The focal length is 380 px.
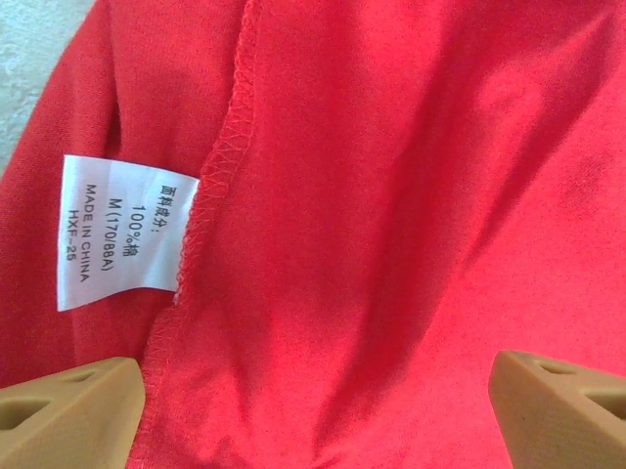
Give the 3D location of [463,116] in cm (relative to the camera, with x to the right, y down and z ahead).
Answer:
(4.5, -3.4, 11.1)

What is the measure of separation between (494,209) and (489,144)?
2.2 cm

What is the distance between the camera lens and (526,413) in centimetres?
7.9

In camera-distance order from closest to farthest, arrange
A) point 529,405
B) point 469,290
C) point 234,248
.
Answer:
point 529,405, point 234,248, point 469,290

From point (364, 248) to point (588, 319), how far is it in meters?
0.098

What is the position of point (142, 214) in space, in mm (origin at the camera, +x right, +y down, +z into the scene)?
(-40, -4, 91)

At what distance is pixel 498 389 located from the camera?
0.090 meters

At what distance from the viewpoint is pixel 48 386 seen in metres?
0.076

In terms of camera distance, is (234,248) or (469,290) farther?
(469,290)

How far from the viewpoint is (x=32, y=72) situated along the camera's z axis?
0.272ft

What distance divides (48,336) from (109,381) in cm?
2.7

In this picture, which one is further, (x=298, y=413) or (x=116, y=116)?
(x=298, y=413)

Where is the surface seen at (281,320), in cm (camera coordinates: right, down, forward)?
(-0.8, 2.6, 11.1)

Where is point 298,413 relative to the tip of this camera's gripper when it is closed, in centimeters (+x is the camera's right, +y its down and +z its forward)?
(-0.4, 2.2, 2.3)

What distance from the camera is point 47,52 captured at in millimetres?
83

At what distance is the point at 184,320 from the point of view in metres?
0.102

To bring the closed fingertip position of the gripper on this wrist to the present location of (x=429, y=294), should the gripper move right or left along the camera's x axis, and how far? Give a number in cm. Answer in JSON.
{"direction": "right", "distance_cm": 3.7}

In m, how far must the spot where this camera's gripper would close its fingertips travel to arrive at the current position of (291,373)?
0.023

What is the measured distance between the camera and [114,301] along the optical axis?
3.82 inches

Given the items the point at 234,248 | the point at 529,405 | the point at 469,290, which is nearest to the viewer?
the point at 529,405

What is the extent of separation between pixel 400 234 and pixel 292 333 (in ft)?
0.144

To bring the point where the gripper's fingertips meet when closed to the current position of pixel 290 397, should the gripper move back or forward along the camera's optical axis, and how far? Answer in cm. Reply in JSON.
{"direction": "forward", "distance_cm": 2.2}

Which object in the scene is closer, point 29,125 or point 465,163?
point 29,125

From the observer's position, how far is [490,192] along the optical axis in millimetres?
119

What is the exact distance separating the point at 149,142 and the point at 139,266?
31 mm

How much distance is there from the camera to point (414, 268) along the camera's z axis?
0.385 feet

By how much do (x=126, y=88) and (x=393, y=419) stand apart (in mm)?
126
